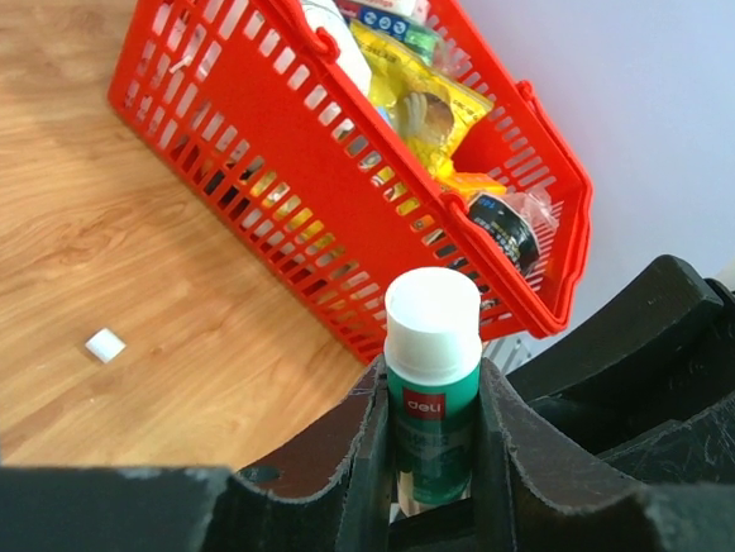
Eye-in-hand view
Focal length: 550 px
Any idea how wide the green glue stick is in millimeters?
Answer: 18
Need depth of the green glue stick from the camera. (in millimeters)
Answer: 102
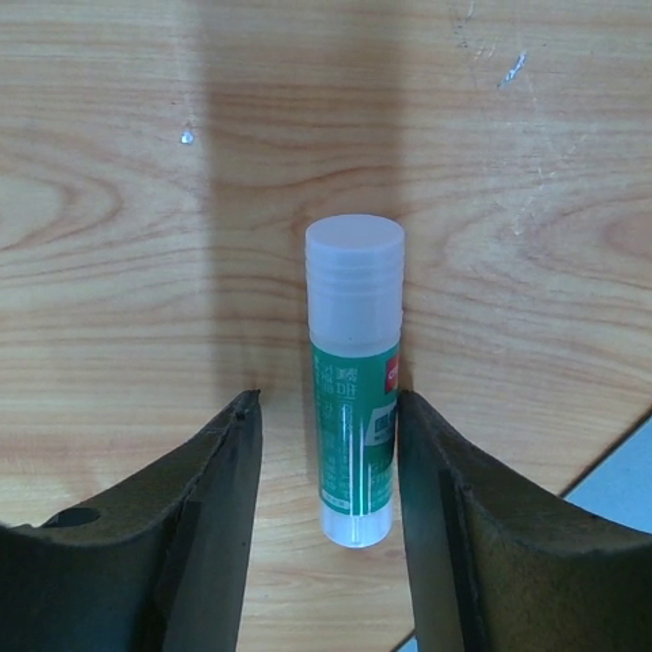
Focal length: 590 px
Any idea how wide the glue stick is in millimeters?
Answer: 18
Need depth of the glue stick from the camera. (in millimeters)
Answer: 111
